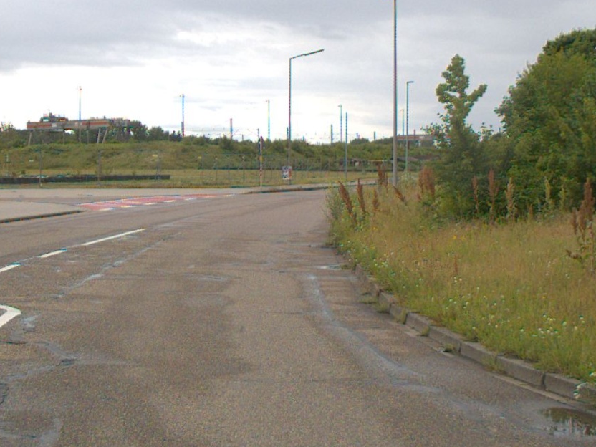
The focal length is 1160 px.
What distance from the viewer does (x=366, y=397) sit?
761cm

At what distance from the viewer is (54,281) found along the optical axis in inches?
559

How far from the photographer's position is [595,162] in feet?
79.6

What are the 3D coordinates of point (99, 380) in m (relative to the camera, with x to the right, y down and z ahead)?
(-1.35, 1.02, 7.83)

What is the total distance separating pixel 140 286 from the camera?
14049mm

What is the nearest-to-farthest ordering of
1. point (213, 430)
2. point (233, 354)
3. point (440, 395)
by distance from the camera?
point (213, 430), point (440, 395), point (233, 354)

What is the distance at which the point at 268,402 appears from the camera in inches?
289

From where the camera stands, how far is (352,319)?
11588 mm

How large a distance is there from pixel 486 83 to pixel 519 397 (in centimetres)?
3934

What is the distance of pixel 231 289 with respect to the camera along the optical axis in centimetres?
1406

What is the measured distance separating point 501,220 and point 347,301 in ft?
21.6

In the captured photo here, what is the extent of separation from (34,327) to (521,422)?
4716 millimetres

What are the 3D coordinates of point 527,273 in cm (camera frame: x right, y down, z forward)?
(249, 51, 1302)

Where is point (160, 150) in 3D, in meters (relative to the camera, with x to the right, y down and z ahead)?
(-7.93, -4.02, 66.72)

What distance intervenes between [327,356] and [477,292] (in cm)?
293

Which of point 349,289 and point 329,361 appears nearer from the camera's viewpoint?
point 329,361

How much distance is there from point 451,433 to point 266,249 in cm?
1405

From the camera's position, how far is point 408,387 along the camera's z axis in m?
8.08

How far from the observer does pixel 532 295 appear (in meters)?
10.9

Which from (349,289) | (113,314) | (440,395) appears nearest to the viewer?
(440,395)

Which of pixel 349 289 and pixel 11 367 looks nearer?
pixel 11 367

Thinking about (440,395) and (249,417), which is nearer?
(249,417)

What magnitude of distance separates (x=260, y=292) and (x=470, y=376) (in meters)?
5.65
